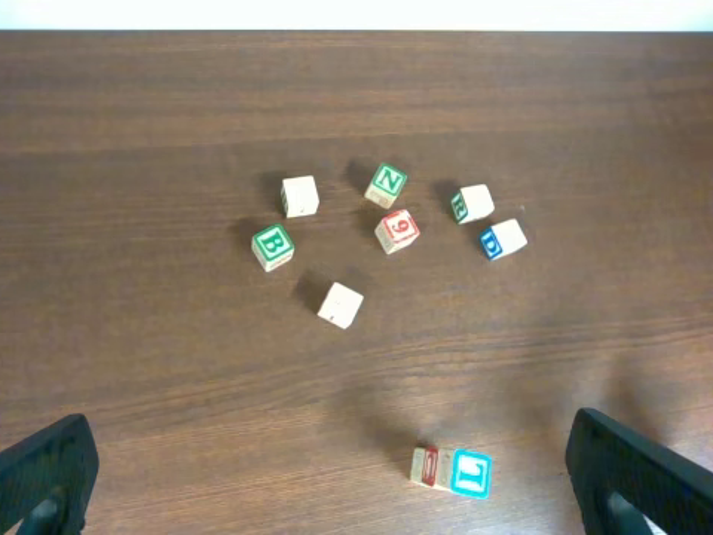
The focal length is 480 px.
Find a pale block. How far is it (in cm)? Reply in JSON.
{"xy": [299, 192], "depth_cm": 47.2}
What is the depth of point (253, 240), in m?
0.45
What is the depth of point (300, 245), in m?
0.49
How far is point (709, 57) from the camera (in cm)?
68.7
